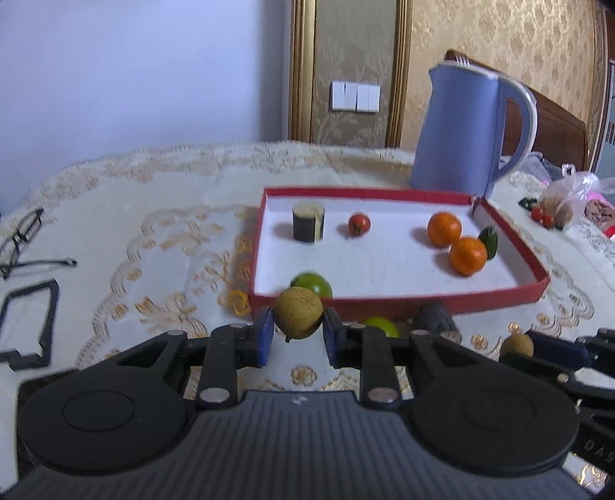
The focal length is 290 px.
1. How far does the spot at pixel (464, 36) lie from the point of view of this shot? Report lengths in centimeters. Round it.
About 81 centimeters from the camera.
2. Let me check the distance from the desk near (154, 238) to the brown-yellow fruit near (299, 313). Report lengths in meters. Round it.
The distance is about 0.25 meters.
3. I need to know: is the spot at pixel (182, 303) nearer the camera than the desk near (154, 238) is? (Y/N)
Y
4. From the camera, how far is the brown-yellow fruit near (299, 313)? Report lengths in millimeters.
Approximately 137 millimeters.
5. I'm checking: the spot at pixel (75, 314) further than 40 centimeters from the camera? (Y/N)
N
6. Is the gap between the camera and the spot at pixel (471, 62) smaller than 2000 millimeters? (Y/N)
Y
